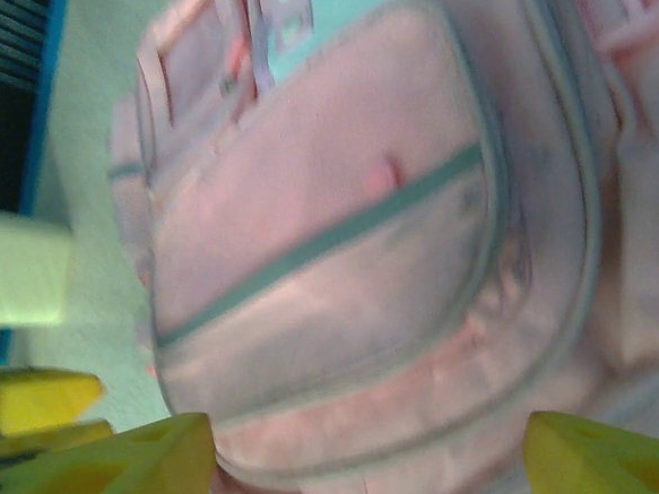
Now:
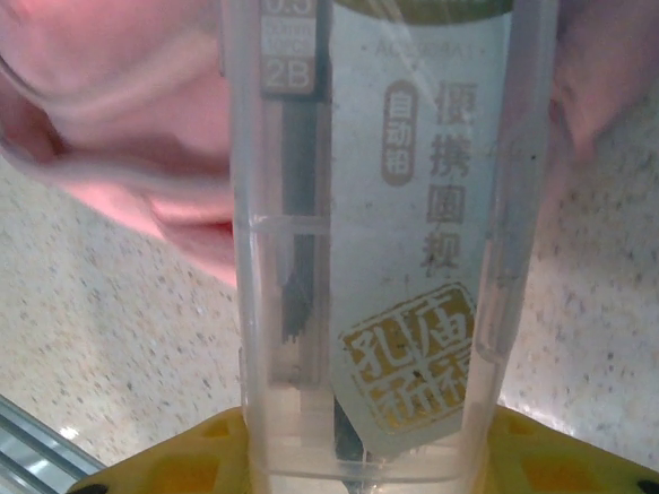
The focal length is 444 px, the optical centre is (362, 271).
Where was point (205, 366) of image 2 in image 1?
out of view
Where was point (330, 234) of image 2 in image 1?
out of view
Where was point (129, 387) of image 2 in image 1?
out of view
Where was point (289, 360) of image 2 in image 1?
out of view
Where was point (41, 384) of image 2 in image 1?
out of view
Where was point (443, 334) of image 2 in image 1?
out of view
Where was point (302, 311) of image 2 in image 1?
out of view
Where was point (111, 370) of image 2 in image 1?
out of view
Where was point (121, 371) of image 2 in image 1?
out of view
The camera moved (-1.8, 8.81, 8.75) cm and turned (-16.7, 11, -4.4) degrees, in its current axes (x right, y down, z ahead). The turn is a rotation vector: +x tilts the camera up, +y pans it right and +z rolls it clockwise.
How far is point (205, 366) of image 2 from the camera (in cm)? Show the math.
In image 1: out of view, so can't triangulate
Depth by eye ~ 23.6 cm
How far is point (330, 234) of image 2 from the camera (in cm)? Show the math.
In image 1: out of view, so can't triangulate
Depth by eye ~ 7.0 cm
